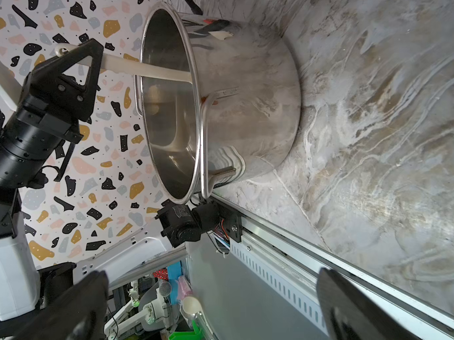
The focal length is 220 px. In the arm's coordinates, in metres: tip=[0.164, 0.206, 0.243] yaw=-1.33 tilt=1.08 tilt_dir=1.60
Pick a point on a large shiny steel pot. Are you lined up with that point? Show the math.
Large shiny steel pot: at (222, 123)
Going straight down, the gripper lands at: (439, 179)
Gap right in the image: about -0.143 m
Gap up in the image: about 0.038 m
Image right, in the arm's axes = (cos(yaw), sin(yaw)) = (cos(-1.33), sin(-1.33)) = (0.238, -0.971)
Image up, in the arm's axes = (-sin(yaw), cos(yaw)) = (0.971, 0.238)
Move = gap right * image right + gap up * image up = -0.143 * (0.238, -0.971) + 0.038 * (0.971, 0.238) = (0.003, 0.148) m
Goal = tip + move = (0.164, 0.206) + (0.003, 0.148) = (0.167, 0.354) m
Distance to move = sqrt(0.003^2 + 0.148^2) = 0.148 m
Lined up (within 0.02 m)? 0.148 >= 0.02, so no
